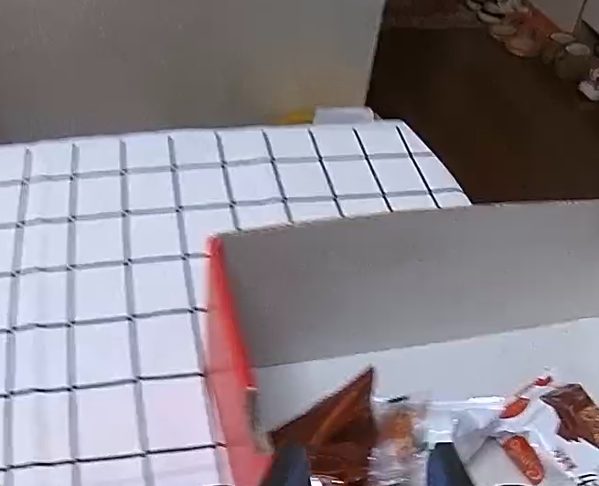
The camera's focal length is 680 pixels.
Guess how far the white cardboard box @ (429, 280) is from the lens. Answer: about 368 mm
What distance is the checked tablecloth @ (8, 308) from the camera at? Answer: about 398 mm
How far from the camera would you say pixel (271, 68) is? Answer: about 1287 mm
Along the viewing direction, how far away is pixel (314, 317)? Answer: about 365 mm
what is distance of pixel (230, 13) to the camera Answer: about 1181 mm
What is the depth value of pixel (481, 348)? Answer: about 410 mm
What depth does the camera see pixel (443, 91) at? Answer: about 2142 mm
